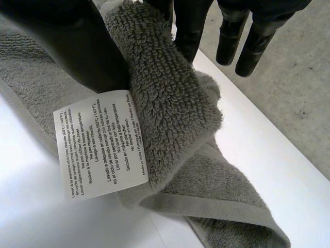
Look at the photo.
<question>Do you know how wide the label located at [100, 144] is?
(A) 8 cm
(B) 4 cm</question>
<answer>(B) 4 cm</answer>
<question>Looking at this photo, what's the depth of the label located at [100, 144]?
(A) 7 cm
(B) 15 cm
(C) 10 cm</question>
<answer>(C) 10 cm</answer>
